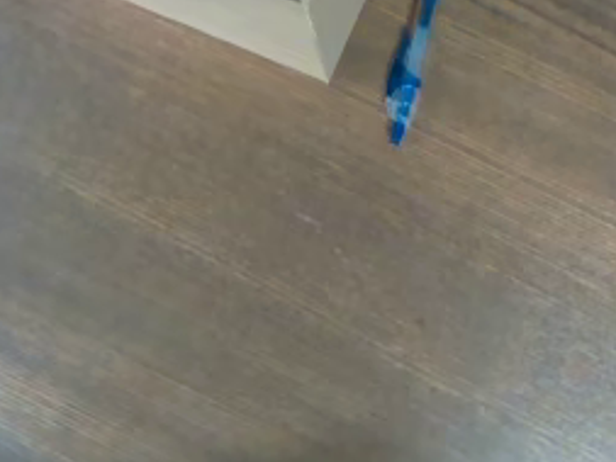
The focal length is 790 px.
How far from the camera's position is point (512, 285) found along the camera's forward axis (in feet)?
1.215

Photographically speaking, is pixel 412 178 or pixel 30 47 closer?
pixel 412 178

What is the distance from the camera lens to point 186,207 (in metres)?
0.391

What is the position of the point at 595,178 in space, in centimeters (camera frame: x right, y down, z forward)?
(13.8, -2.5, 37.0)

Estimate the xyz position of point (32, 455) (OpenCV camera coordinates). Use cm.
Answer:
(-13.2, 10.9, 38.9)

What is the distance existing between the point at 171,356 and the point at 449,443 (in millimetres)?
139

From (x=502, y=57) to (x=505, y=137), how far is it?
0.130ft

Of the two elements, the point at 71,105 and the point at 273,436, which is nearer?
the point at 273,436

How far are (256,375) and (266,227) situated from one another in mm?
71

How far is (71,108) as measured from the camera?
1.318ft

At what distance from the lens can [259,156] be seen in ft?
1.276

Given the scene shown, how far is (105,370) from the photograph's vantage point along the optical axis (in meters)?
0.388

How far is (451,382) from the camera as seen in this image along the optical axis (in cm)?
37.0

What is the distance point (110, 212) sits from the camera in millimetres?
395

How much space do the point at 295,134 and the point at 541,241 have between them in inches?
5.09

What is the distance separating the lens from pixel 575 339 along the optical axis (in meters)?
0.365

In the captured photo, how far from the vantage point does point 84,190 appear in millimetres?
397

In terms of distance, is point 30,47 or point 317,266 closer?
point 317,266

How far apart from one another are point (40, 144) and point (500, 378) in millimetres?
252

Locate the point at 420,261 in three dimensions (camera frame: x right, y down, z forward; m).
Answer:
(0.054, 0.015, 0.376)

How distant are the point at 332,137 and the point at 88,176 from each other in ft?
0.399
